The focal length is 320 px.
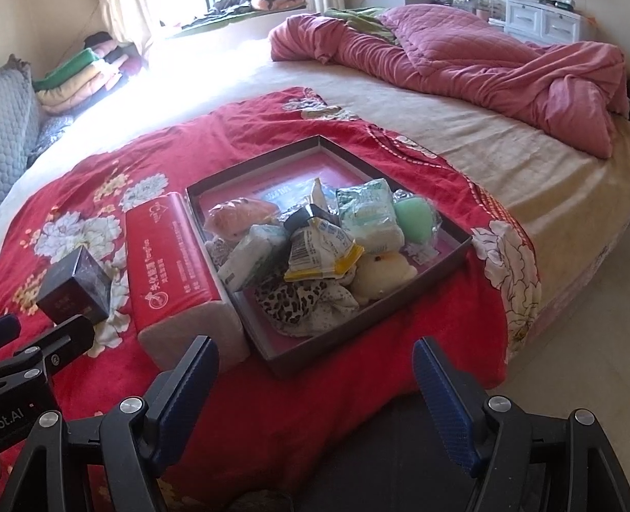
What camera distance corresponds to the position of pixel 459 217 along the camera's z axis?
0.346 metres

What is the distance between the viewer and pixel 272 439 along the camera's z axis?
0.708ft

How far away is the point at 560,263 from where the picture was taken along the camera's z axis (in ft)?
1.081

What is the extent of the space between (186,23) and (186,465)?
3398 millimetres

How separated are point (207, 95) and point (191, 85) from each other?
28.8 centimetres

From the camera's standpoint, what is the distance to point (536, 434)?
2.42 inches

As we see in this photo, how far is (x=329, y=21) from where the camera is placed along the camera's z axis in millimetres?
881

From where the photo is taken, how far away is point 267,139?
545 mm

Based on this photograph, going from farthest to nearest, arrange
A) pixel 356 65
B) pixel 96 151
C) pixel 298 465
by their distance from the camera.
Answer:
pixel 356 65 > pixel 96 151 > pixel 298 465

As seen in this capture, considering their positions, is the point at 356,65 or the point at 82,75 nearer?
the point at 356,65

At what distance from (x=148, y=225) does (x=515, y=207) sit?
426mm

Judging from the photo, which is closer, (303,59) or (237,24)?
(303,59)

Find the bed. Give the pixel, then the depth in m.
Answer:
(530, 172), 0.403 m

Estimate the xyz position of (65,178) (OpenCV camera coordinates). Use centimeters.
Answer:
(-63.4, -19.7, 60.0)

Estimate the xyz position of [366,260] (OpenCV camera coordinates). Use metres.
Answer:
(0.045, 0.004, 0.274)

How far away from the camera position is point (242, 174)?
1.472 ft

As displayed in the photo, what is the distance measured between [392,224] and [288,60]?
3.709 feet

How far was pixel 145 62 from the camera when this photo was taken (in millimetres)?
1949

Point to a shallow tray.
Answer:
(466, 241)
